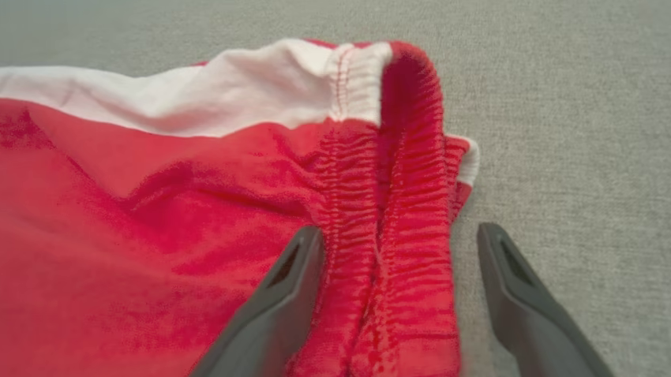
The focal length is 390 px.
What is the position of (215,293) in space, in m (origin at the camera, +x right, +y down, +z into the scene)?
(-0.031, 0.028, 0.105)

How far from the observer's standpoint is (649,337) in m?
0.088

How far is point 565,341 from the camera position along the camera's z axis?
0.064m

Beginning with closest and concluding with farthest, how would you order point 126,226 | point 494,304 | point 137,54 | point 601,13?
point 494,304 → point 126,226 → point 601,13 → point 137,54

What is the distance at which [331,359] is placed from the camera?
0.087 m

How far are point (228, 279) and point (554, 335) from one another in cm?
8.1

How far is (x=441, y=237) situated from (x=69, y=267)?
0.105 m

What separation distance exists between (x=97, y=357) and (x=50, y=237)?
45 mm

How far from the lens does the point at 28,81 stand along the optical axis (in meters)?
0.184

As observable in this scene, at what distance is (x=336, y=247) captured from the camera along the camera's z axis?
0.342 feet

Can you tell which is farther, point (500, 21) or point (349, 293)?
point (500, 21)

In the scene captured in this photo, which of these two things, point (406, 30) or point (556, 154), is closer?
point (556, 154)

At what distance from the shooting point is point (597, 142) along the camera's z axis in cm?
13.4

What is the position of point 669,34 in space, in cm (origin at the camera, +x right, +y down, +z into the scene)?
(16.7, -7.8, 17.5)

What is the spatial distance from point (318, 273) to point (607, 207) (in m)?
0.095

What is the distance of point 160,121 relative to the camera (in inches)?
6.17

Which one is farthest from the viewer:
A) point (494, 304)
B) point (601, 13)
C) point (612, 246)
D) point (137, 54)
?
point (137, 54)

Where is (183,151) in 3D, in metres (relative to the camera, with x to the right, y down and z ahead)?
(-0.050, -0.012, 0.137)

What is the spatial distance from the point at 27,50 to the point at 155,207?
0.264 metres

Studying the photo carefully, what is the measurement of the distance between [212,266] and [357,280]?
0.043m

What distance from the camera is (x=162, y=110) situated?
15.7 centimetres

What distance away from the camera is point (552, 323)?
0.224ft

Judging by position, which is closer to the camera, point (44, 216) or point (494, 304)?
point (494, 304)
